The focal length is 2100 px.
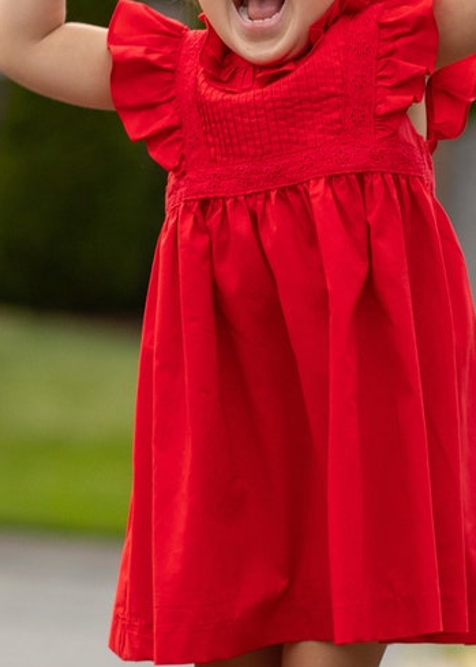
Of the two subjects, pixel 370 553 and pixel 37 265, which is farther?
pixel 37 265

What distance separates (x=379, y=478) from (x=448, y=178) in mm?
12843

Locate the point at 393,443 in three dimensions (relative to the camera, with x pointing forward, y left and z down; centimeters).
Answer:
(261, -19, 14)

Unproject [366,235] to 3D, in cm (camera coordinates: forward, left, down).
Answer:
(266, -16, -12)

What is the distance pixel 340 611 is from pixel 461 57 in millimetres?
765

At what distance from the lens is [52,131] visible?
610 inches

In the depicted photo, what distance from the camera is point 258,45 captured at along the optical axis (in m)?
2.77

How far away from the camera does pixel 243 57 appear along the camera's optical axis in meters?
2.80

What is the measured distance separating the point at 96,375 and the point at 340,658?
10.1 meters

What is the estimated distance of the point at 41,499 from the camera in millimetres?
10197

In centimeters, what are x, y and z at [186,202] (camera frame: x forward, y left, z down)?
(276, 7, -17)

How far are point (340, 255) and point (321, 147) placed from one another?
6.5 inches

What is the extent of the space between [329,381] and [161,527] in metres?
0.29

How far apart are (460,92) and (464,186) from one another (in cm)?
1243

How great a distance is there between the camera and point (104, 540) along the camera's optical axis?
9470 millimetres

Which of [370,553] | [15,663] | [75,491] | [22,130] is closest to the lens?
[370,553]

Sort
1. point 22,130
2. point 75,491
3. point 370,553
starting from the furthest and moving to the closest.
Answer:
point 22,130 → point 75,491 → point 370,553

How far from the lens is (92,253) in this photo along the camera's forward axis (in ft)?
51.5

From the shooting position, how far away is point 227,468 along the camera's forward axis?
2650 millimetres

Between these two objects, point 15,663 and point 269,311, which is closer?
point 269,311

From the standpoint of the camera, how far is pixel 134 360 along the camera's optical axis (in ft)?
43.2

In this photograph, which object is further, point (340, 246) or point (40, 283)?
point (40, 283)

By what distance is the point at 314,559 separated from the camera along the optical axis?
2.63 meters
